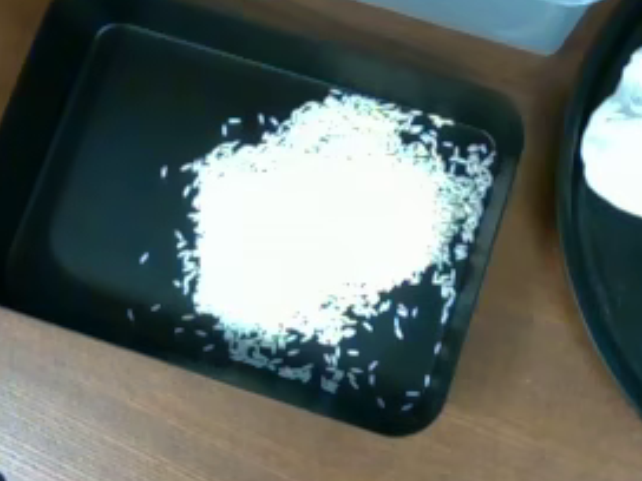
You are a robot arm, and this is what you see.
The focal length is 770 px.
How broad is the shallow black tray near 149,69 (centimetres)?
About 19 cm.
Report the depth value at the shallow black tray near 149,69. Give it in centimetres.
About 45 cm.
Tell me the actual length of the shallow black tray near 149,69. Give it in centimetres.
About 27 cm.
